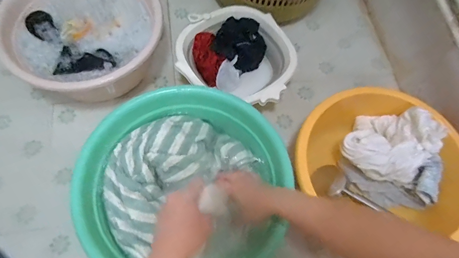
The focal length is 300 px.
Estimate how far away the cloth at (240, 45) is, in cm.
76.4
